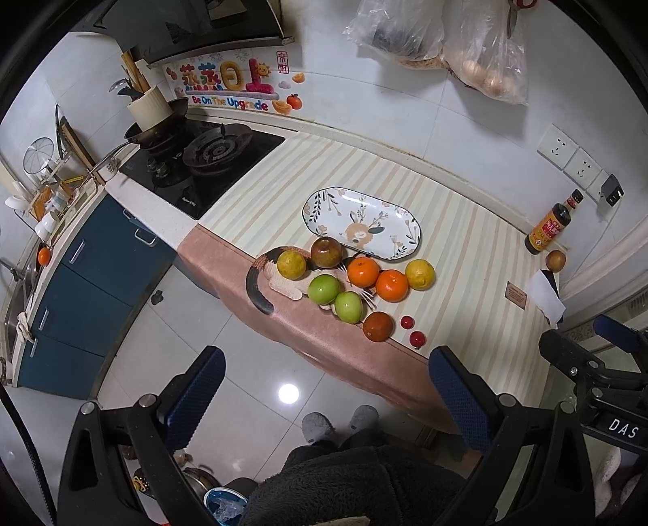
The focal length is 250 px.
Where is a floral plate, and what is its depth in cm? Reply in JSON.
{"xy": [381, 229], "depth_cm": 56.3}
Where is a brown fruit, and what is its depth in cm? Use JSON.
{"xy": [379, 324], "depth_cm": 42.6}
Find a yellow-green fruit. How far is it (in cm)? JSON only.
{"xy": [291, 264], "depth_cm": 47.9}
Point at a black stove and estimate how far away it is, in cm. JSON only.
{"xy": [197, 163], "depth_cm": 66.5}
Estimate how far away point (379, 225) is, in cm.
56.8
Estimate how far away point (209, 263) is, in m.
0.542
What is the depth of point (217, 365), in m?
0.105
